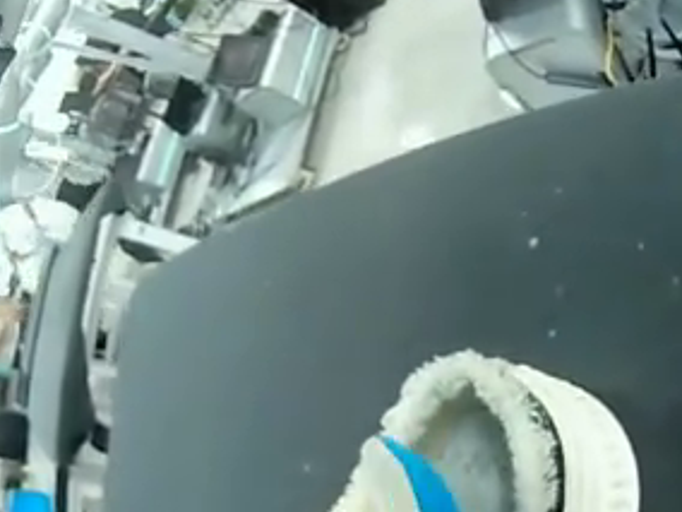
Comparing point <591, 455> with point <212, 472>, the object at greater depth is point <212, 472>.
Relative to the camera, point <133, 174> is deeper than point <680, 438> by 117.0 inches.
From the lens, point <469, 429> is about 5.4 inches away.
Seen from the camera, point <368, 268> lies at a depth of 10.2 inches.
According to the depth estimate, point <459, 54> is 57.1 inches from the camera.
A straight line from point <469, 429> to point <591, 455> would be 1.4 inches long.
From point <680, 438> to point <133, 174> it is 132.4 inches.
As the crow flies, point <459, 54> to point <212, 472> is 56.5 inches.
